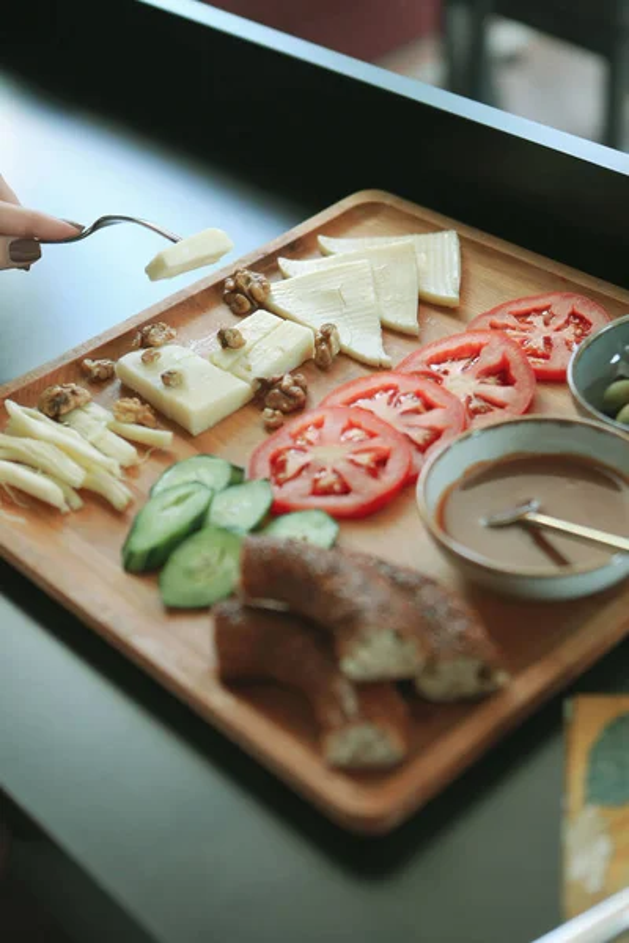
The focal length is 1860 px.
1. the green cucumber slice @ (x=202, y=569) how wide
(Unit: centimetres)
2.9 centimeters
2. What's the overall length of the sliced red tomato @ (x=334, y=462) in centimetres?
7.3 centimeters
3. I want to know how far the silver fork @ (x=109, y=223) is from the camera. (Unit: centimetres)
98.1 centimeters
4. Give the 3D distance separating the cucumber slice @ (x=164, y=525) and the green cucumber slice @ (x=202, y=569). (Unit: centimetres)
2.9 centimeters
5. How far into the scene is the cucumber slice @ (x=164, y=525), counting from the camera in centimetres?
80.1 centimeters
